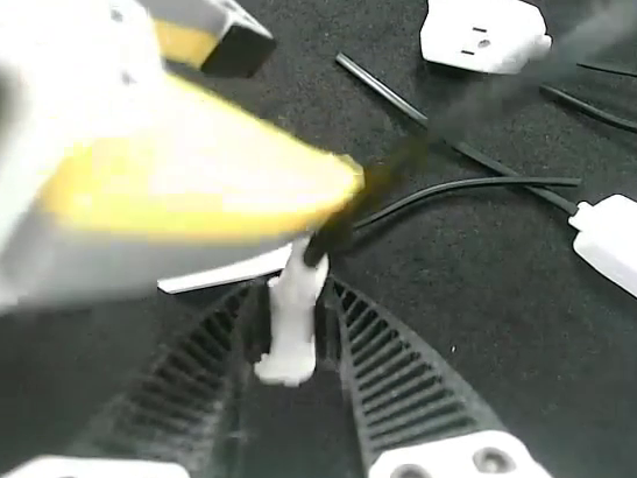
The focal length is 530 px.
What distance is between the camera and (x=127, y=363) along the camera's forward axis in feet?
0.65

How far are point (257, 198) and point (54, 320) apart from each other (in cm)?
15.3

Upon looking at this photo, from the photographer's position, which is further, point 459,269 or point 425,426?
point 459,269

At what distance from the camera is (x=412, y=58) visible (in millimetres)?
254

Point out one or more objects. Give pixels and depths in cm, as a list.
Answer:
- slim white plug (289, 329): 13.1 cm

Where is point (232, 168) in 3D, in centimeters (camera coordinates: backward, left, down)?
(-7.7, 1.3, -1.0)

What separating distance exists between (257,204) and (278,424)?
141 mm

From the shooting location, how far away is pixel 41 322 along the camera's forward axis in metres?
0.20

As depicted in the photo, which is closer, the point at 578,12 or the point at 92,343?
the point at 92,343

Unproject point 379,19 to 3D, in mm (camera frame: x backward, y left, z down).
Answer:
(-258, -30, -108)

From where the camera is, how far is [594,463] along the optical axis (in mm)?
209

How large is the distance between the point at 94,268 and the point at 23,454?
0.15 m

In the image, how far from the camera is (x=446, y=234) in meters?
0.23

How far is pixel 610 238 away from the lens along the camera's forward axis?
0.22 m

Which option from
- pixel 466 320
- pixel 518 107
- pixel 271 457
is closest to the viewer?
pixel 271 457

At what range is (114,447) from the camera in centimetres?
8.2

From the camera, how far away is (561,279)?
23.0cm
